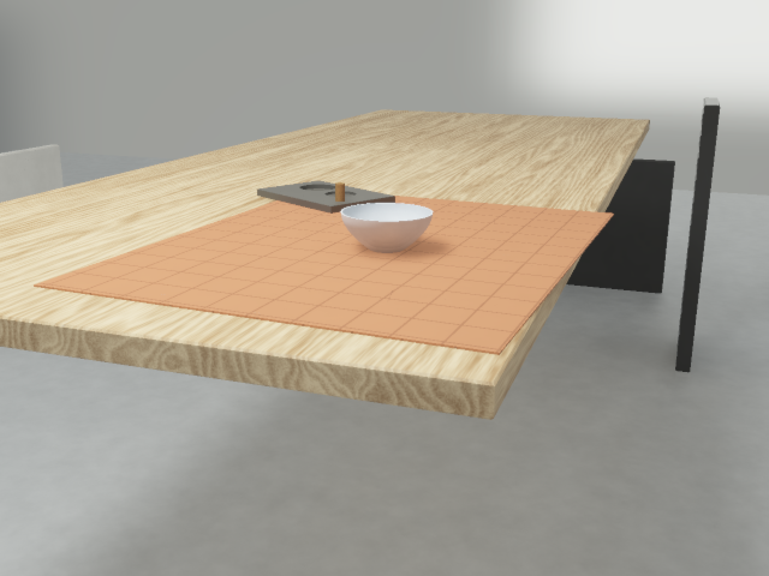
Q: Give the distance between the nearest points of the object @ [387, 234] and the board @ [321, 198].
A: 0.154 metres
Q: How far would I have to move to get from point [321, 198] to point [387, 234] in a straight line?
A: 0.297 metres
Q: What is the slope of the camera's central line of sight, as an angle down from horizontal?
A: 17°
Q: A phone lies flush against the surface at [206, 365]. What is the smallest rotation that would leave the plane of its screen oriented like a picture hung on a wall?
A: 0°
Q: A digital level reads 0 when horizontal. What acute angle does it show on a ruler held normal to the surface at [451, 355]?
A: 90°
